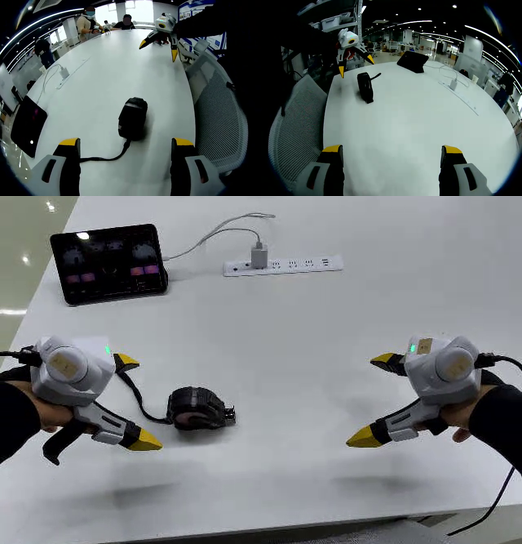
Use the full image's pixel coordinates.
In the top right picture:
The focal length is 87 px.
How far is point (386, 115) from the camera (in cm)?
25.5
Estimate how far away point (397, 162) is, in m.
0.158
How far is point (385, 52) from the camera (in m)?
4.033
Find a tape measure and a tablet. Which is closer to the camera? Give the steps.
Tape measure: at (365, 86), depth ≈ 28.1 cm
Tablet: at (413, 61), depth ≈ 53.4 cm
Compare the depths: 28.1 < 53.4
Closer to the camera: tape measure
